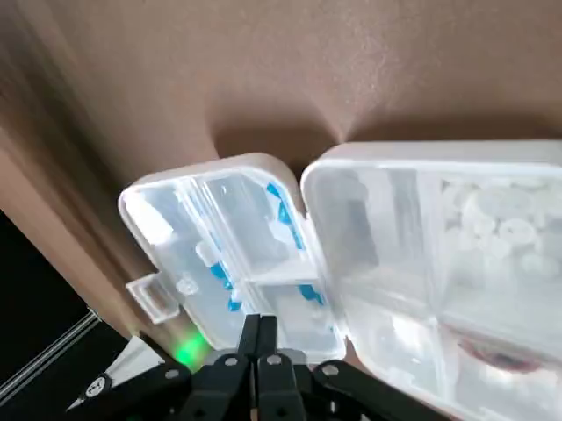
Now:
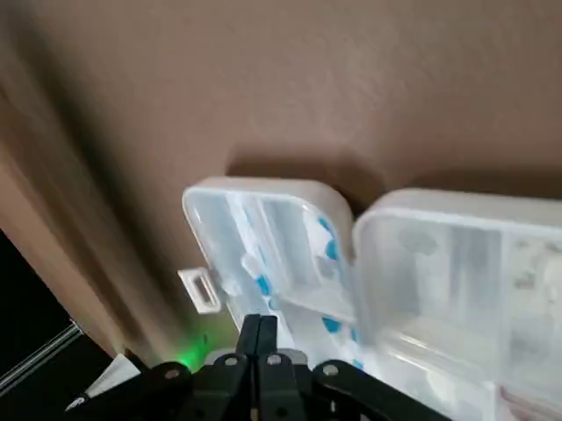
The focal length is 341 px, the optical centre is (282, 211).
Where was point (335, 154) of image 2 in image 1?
[288, 118]
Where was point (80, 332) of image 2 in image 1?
[98, 319]
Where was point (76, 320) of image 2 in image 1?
[93, 308]
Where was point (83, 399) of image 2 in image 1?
[104, 379]
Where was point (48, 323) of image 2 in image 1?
[67, 312]
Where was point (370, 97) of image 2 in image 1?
[308, 59]
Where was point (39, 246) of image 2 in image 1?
[50, 238]
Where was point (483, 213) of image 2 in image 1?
[404, 156]
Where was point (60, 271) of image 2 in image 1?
[71, 261]
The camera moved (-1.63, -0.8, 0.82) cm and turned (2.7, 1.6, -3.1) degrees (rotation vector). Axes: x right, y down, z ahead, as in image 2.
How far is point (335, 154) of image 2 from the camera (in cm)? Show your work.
Same point in image 1: (288, 118)
Lens distortion: small
Corrected for the turn = (288, 118) rotated by (-2.7, -1.6, 3.1) degrees = (283, 135)
Parallax in x = 283 − 335 = -52 px
Pixels from centre = 283 − 282 = 1 px
Depth = (focal length × move right − pixels from centre × move ahead) ÷ parallax = (341 × (-1.63) − 1 × 0.82) ÷ (-52) = (-555.83 − 0.82) ÷ (-52) = -556.65 ÷ (-52) = 10.7 cm
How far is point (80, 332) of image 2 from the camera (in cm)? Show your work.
Same point in image 1: (98, 319)
Lens distortion: small
Corrected for the turn = (98, 319) rotated by (-2.7, -1.6, 3.1) degrees = (76, 328)
Parallax in x = 76 − 80 = -4 px, too small to triangulate
Depth by eye ≈ 116.6 cm
